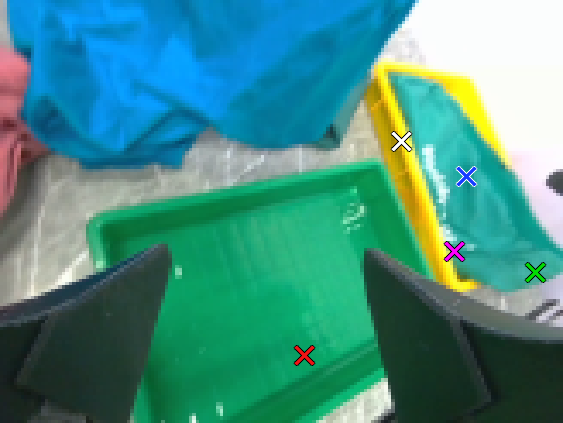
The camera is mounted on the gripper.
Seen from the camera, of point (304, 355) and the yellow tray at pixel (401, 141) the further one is the yellow tray at pixel (401, 141).
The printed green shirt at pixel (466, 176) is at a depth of 57.0 centimetres.
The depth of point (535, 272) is 50.4 centimetres.
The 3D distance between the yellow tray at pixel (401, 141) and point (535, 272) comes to 27.7 centimetres.
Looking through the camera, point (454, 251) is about 50.5 centimetres away.
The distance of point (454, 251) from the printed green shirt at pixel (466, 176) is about 14.4 centimetres.
